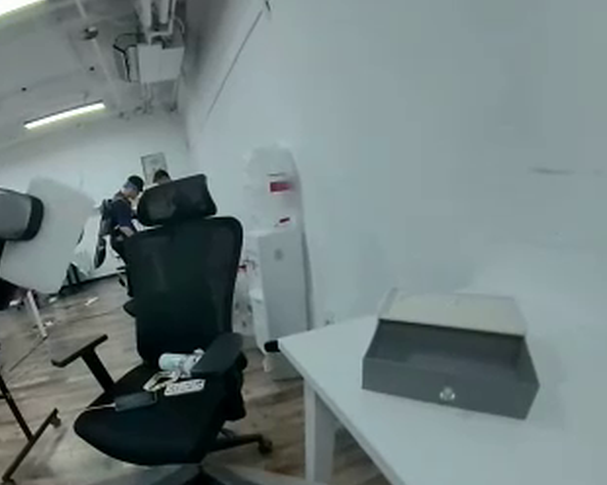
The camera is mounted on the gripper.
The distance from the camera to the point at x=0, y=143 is 3.17 m.
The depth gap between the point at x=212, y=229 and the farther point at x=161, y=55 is 1.74 m.
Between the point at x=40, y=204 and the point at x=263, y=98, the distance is 1.98 m.
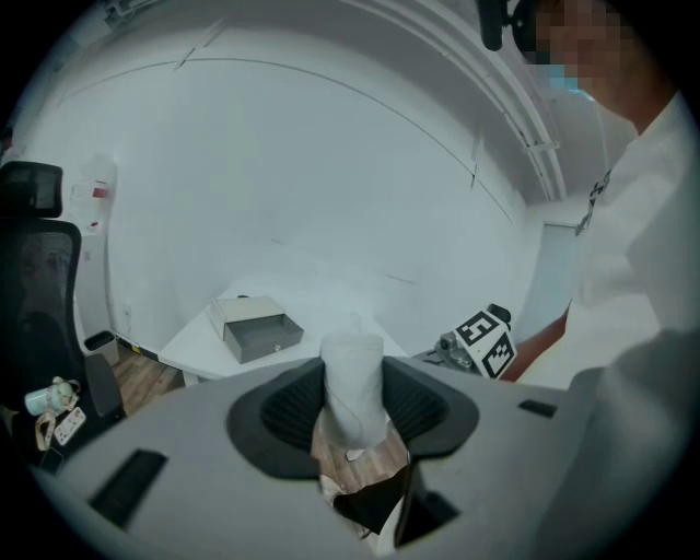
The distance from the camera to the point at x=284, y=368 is 0.09 m.
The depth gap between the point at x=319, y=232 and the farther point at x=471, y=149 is 0.23 m.
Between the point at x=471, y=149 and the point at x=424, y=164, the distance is 0.75 m.
